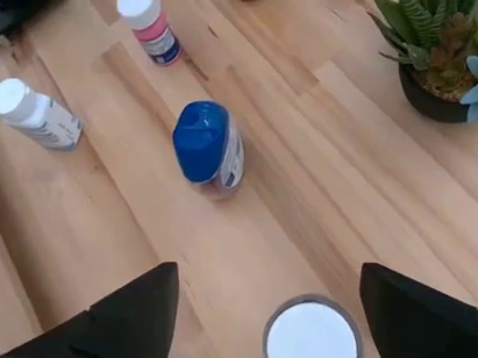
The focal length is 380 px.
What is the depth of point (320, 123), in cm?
37.1
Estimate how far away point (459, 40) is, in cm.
26.0
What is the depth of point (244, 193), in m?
0.37
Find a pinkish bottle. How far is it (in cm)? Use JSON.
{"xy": [149, 27], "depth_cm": 37.4}
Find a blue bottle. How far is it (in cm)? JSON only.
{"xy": [207, 143], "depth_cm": 28.8}
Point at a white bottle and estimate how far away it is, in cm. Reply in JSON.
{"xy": [33, 111], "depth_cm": 36.8}
